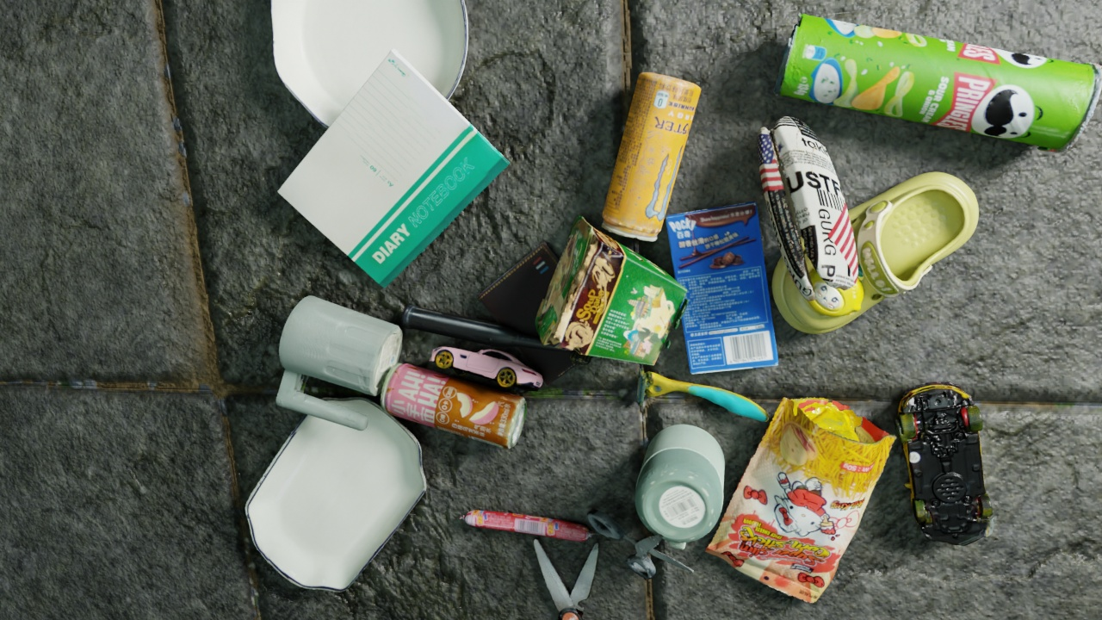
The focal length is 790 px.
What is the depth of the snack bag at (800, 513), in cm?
77.6
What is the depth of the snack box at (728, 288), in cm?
75.6
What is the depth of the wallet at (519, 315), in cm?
81.1
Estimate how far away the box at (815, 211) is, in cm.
68.0
